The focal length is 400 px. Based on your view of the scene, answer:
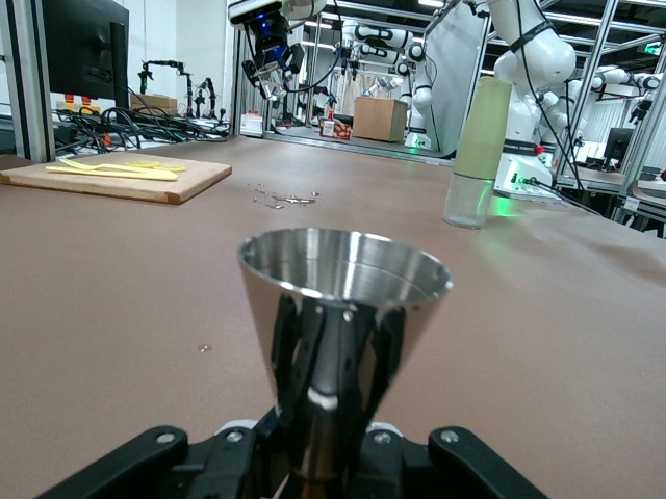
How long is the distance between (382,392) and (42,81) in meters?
0.790

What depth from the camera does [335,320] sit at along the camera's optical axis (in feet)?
0.266

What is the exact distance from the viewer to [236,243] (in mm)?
441

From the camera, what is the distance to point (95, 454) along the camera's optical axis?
16.6 centimetres

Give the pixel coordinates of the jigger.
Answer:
[343, 296]

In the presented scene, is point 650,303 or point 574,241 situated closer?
point 650,303

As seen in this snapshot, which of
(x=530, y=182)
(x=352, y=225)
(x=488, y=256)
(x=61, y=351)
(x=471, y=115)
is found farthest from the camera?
(x=530, y=182)

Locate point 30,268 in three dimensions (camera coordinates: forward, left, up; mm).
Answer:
(317, 244, -12)

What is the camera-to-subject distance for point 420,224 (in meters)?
0.648

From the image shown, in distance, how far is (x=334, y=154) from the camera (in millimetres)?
1633

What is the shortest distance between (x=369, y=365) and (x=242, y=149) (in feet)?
4.410

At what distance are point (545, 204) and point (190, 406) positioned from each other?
110.6cm

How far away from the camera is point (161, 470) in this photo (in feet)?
0.325

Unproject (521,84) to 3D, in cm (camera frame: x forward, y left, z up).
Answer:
(103.9, -48.1, 44.0)

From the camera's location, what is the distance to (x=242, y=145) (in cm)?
149.1

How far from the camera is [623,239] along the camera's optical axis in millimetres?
751

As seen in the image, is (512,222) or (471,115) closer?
(471,115)

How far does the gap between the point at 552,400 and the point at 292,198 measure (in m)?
0.540
